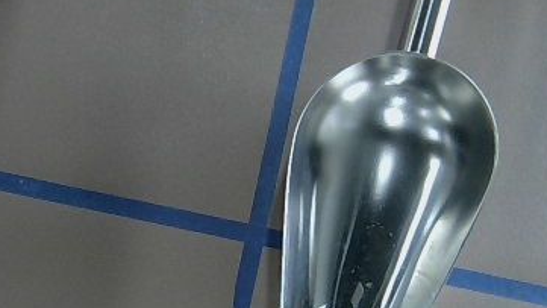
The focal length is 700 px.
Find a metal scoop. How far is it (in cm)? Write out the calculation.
Pixel: (393, 155)
Edges: (318, 90), (496, 150)
Size in the image = √((496 - 318)² + (150 - 90)²) = 188 px
Actual size ≈ 8.8 cm
Distance = focal length × actual size / size in the image = 700 × 8.8 / 188 = 32.8 cm
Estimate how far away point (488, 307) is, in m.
0.37
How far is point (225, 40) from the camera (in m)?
0.37
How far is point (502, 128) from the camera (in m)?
0.37
